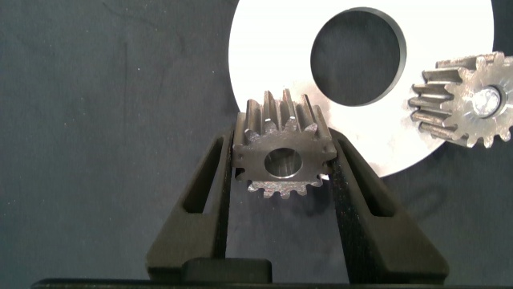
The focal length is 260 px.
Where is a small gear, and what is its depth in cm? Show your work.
Position in the image: (463, 101)
Edge pixels: (460, 59), (460, 144)
Apparent span = 144 − 59 = 85 px
Real span ≈ 4.1 cm
Distance = focal length × real span / apparent span = 260 × 4.1 / 85 = 12.5 cm
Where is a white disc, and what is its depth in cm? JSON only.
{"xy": [442, 28], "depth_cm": 13.2}
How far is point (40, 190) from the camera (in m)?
0.169
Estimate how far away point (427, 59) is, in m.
0.137
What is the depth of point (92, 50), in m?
0.148
